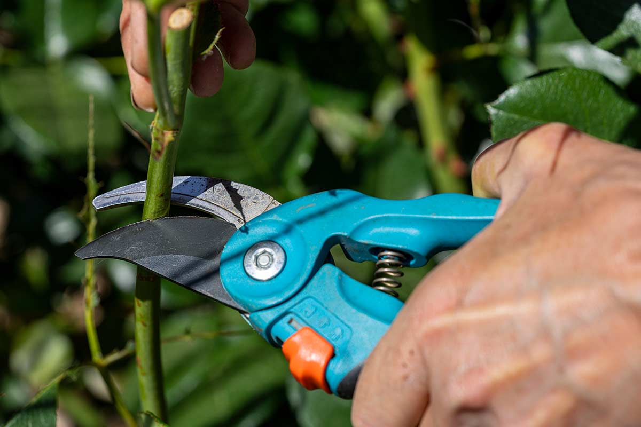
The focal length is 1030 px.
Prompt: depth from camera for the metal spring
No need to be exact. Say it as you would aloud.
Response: fourteen inches

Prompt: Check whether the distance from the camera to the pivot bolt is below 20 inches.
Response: yes

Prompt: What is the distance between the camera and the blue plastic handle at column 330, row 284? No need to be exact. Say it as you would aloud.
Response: fourteen inches

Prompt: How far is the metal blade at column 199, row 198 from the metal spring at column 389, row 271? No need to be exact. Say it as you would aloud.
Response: three inches

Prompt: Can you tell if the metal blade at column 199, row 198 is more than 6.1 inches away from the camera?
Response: yes

